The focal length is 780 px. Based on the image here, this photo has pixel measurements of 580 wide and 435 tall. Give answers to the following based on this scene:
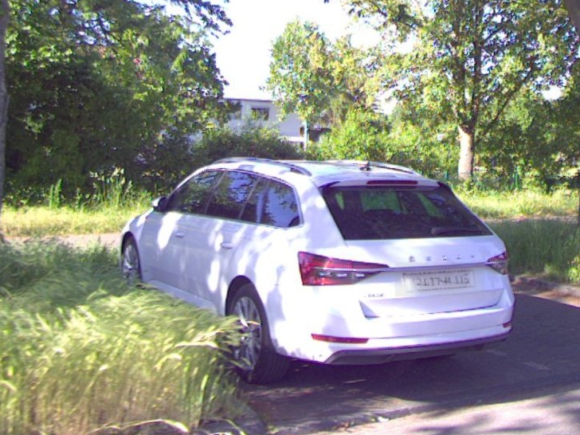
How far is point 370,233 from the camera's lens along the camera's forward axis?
4873 mm

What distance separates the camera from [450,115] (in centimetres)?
2220

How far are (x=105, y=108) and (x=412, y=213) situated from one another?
39.0 feet

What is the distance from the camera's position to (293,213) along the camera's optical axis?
17.3ft

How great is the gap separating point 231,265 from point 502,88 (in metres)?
18.3

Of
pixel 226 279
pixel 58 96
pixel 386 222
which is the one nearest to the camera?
pixel 386 222

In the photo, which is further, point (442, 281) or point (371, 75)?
point (371, 75)

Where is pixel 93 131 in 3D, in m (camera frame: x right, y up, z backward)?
(-4.04, 1.70, -16.12)

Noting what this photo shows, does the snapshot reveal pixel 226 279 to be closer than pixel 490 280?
No

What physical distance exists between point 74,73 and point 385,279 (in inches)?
483

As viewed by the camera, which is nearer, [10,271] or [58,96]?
[10,271]

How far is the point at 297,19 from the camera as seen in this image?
68.1m

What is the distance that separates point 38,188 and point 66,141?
1.03 metres

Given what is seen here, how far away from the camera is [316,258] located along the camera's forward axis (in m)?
4.95

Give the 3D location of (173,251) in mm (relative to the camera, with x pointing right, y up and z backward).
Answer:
(-995, -270, -6789)

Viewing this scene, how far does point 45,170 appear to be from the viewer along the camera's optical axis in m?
15.6

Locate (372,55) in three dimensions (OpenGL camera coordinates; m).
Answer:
(2.38, 4.49, -22.28)

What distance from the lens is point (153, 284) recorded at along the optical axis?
24.1 feet

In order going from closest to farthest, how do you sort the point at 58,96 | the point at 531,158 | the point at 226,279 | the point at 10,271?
1. the point at 226,279
2. the point at 10,271
3. the point at 58,96
4. the point at 531,158

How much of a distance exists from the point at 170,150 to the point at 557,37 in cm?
952

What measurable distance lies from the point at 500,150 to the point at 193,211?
1769 cm

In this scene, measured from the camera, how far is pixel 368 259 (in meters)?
4.79

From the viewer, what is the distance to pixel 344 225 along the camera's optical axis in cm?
493
